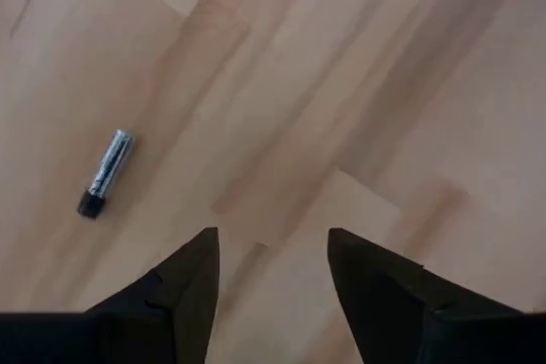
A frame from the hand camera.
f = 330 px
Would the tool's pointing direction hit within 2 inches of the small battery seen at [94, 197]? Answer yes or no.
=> No
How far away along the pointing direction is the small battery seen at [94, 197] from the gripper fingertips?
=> 0.044 metres from the fingertips.
